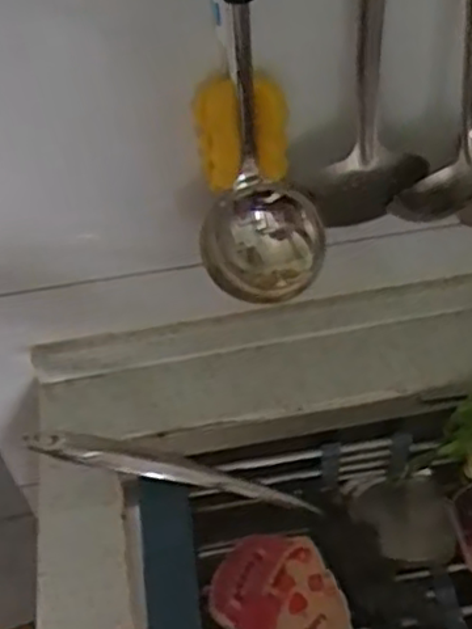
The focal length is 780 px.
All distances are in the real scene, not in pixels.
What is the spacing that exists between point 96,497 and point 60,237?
0.685ft

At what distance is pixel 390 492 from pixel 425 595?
0.11 metres

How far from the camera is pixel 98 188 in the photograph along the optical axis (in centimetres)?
57.2

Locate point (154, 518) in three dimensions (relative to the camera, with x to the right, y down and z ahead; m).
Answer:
(-0.068, 0.172, 0.678)

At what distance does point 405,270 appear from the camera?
0.70 m

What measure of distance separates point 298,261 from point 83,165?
165mm

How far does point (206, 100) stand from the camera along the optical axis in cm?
50.3

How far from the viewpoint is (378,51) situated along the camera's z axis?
0.50 m

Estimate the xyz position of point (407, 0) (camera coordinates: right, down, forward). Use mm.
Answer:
(106, -194, 471)

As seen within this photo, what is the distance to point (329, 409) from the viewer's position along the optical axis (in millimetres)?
678

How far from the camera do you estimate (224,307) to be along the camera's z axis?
0.69 meters

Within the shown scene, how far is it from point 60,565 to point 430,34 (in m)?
0.46

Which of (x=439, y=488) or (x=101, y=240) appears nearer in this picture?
(x=101, y=240)

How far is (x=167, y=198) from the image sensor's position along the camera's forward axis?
59.2cm

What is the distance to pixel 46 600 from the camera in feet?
1.92

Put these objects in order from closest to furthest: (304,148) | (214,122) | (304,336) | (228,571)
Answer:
1. (214,122)
2. (304,148)
3. (228,571)
4. (304,336)

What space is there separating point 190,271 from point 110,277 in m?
0.07

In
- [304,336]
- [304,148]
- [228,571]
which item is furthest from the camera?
[304,336]

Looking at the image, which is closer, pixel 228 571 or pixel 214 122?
pixel 214 122

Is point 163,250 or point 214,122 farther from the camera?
point 163,250

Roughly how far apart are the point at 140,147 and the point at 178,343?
214mm

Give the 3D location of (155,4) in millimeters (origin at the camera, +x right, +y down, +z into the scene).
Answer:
(-46, -180, 451)

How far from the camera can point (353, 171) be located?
529 mm
